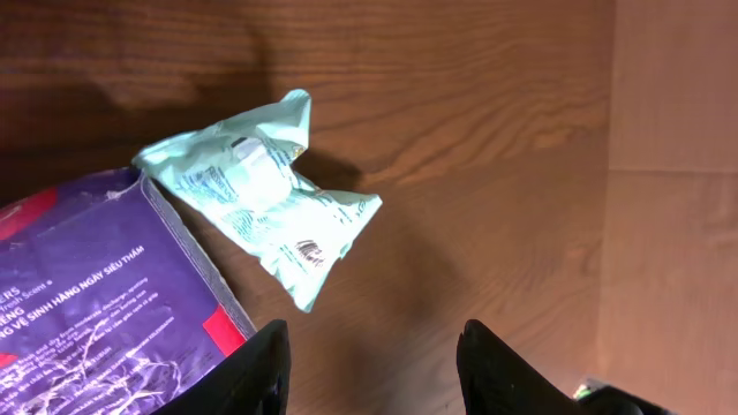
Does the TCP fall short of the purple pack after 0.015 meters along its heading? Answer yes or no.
yes
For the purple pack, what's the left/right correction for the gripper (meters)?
0.087 meters to the left
